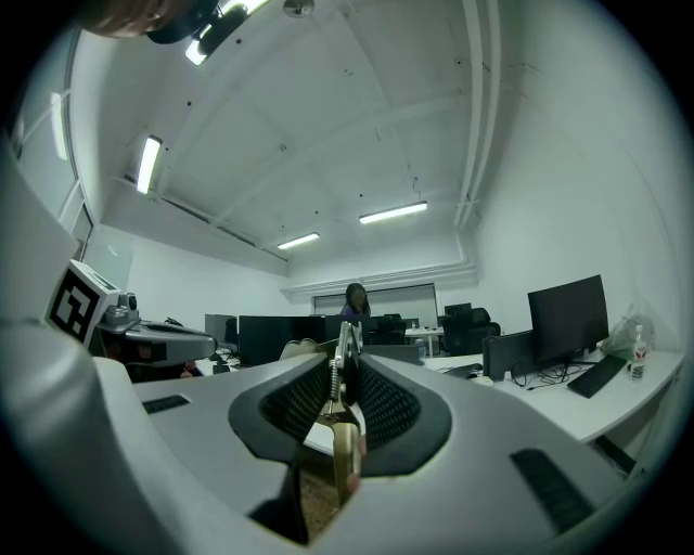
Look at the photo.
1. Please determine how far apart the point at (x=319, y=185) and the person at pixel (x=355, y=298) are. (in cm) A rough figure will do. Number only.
227
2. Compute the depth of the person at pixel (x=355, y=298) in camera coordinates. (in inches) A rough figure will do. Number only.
70
